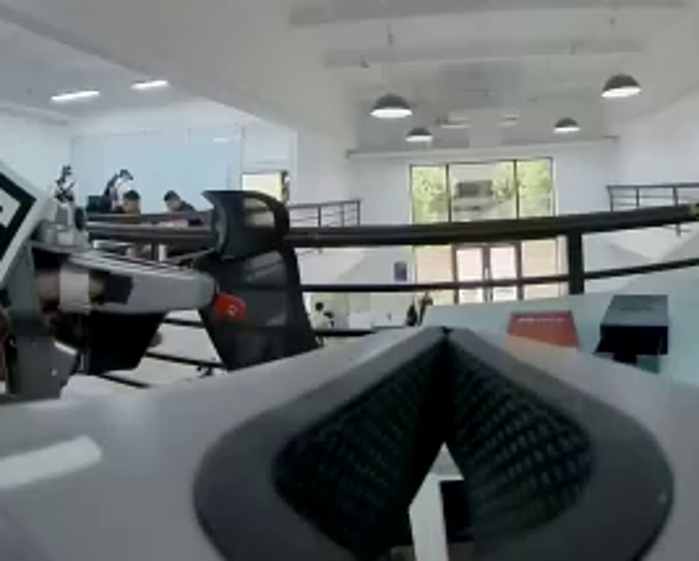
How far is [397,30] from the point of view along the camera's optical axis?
4.659 meters

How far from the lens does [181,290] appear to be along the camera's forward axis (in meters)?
0.287

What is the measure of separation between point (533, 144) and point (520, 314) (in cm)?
606.7

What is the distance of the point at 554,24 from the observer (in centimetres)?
410.6

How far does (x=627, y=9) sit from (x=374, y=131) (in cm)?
454.0

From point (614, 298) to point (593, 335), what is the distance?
125mm

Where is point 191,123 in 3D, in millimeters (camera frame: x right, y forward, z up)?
(-2682, 6126, 2368)

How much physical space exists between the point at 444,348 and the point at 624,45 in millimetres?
6738

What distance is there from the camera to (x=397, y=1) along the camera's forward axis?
161.18 inches

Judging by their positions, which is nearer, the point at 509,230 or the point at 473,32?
the point at 509,230

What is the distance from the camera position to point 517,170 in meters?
6.155

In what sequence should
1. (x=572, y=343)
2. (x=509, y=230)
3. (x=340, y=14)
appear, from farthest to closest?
(x=340, y=14)
(x=509, y=230)
(x=572, y=343)

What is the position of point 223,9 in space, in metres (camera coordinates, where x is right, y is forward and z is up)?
(-1.619, 3.804, 2.908)

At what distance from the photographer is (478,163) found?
20.596 ft

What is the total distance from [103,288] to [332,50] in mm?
6096

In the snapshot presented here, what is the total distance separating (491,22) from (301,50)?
2869 millimetres

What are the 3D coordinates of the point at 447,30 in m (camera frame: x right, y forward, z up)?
(1.262, 4.585, 3.440)

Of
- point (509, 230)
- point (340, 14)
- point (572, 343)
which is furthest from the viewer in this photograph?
point (340, 14)

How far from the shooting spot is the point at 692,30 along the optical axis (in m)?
3.155

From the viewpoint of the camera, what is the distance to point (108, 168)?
20.495 ft

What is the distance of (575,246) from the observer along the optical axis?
131.6 cm

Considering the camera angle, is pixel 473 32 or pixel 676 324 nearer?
pixel 676 324
